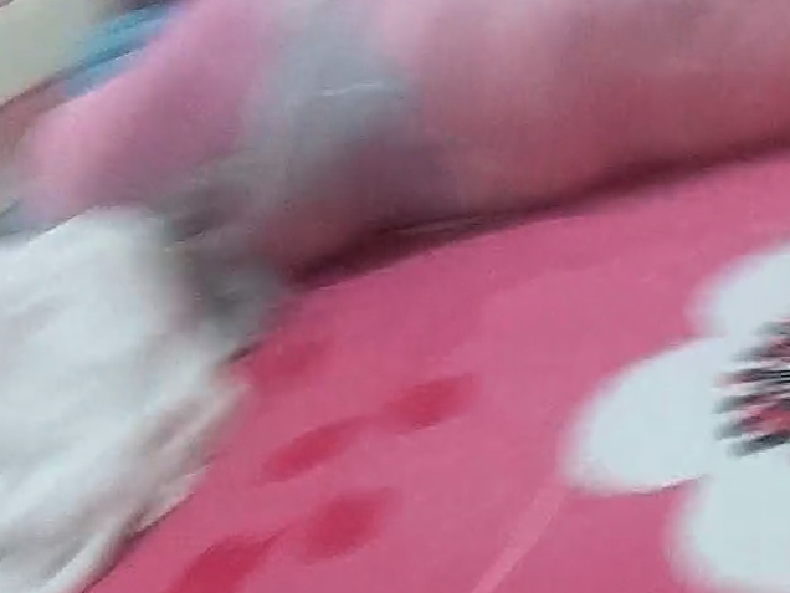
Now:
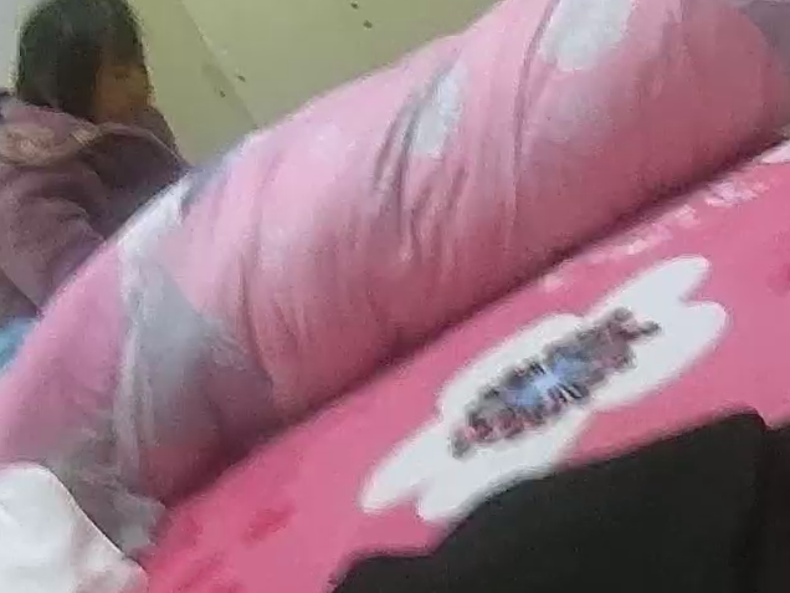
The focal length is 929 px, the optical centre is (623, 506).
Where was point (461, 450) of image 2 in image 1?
[749, 444]
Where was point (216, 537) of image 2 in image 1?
[352, 386]
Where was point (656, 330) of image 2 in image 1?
out of view
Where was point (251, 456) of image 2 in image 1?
[409, 254]
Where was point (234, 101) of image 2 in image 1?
out of view
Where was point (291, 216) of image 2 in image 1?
out of view
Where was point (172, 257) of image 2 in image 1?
out of view
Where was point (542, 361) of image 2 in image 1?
out of view
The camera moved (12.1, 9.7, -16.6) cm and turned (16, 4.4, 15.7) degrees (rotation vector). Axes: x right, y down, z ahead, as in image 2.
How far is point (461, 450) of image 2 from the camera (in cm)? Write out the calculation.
Match in image 1: (749, 444)
Lens distortion: small
With the camera's turn undone = (749, 444) rotated by (-16, -4.4, -15.7) degrees = (693, 680)
Parallax in x = 693 - 461 = 232 px
Pixels from centre = 693 - 623 = 70 px
Depth = (focal length * move right - pixels from centre * move ahead) / parallax = (929 * 12.1 - 70 * (-16.6)) / 232 = (11240.9 - (-1162)) / 232 = 12402.9 / 232 = 53.5 cm
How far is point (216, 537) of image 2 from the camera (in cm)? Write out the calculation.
Match in image 1: (352, 386)
Lens distortion: too large to triangulate
Depth: about 66.1 cm
